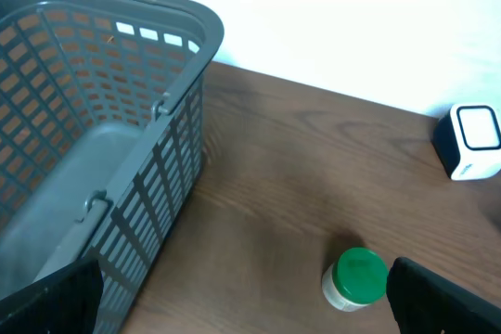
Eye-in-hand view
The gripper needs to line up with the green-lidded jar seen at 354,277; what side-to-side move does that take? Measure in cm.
right by 13.9 cm
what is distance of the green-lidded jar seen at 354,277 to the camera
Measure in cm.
roughly 37.2 cm
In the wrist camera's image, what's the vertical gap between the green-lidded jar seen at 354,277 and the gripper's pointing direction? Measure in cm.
down by 21.5 cm
